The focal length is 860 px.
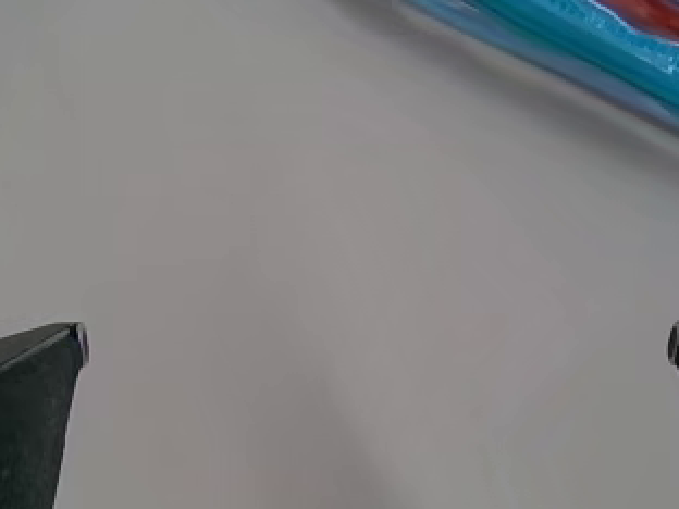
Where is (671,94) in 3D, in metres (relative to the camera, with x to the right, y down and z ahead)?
(0.077, -0.037, 0.202)

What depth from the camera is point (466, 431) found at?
0.16 metres

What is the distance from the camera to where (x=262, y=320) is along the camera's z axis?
0.550 ft

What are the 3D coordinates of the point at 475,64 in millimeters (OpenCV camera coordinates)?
(35, -49, 225)

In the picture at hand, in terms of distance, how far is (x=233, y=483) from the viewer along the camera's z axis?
0.15 m

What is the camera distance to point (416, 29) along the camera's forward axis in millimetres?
225

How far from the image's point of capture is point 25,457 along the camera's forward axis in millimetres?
81

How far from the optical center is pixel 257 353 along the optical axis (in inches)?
6.42

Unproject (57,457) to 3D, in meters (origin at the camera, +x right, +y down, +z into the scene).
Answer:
(-0.031, 0.023, 0.094)

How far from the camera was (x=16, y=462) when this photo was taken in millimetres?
79

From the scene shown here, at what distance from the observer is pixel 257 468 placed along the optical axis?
0.492 ft

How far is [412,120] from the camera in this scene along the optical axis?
211 mm
